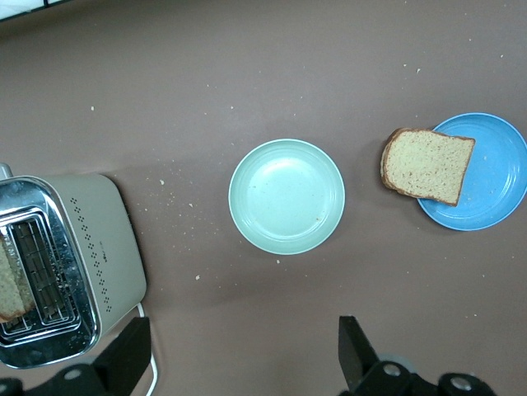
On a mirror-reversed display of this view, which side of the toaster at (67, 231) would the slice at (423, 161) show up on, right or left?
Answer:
Left.
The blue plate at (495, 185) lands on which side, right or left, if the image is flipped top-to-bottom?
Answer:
Right.
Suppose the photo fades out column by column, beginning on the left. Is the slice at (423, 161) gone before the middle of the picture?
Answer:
No.
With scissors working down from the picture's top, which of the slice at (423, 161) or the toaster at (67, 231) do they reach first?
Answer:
The slice.
